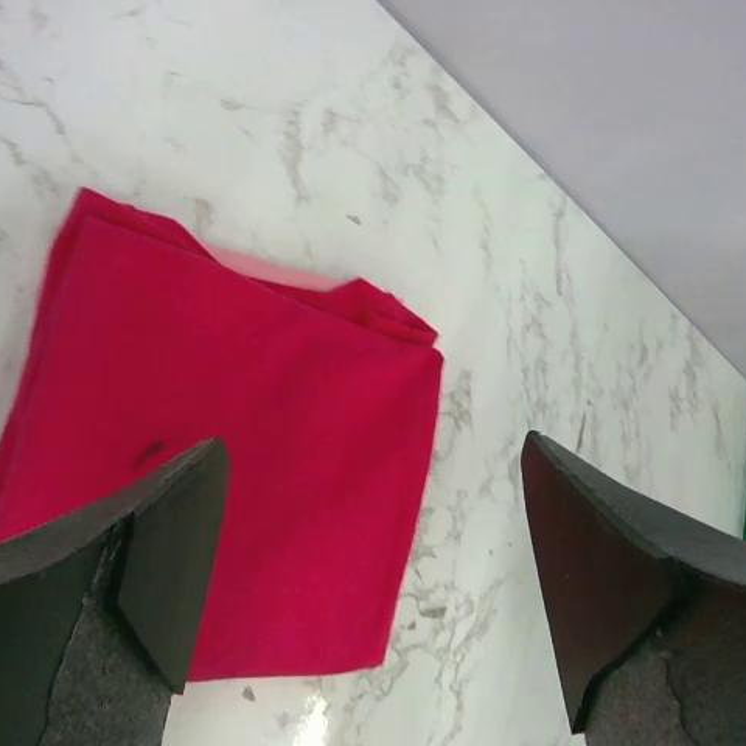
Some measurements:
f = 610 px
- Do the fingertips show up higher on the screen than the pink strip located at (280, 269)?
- No
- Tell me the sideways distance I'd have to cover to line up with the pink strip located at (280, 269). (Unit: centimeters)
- 6.2 centimeters to the left
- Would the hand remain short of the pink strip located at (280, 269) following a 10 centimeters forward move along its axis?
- Yes
